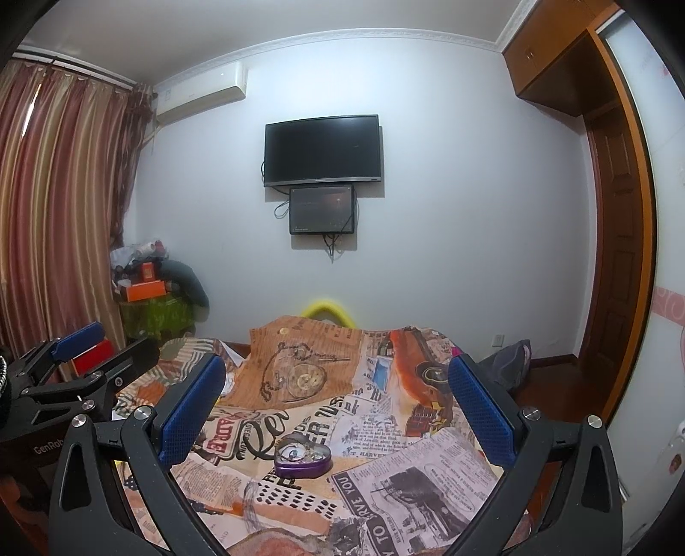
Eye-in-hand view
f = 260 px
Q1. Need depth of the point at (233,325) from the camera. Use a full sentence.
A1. From the lens, the point at (233,325) is about 6.0 ft away.

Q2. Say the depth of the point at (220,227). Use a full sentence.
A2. The point at (220,227) appears at a camera distance of 5.6 ft.

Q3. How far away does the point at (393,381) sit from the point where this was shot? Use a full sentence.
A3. The z-distance from the camera to the point at (393,381) is 2.5 ft.

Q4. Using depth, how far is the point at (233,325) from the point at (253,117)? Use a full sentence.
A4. The estimated distance from the point at (253,117) to the point at (233,325) is 5.0 ft.

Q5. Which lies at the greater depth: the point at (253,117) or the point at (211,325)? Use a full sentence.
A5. Between the point at (253,117) and the point at (211,325), the more distant from the lens is the point at (211,325).

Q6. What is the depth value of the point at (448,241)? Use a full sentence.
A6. The scene depth at the point at (448,241) is 5.0 ft.

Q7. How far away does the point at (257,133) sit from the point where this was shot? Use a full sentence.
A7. Along the camera's viewing axis, the point at (257,133) is 5.1 ft out.

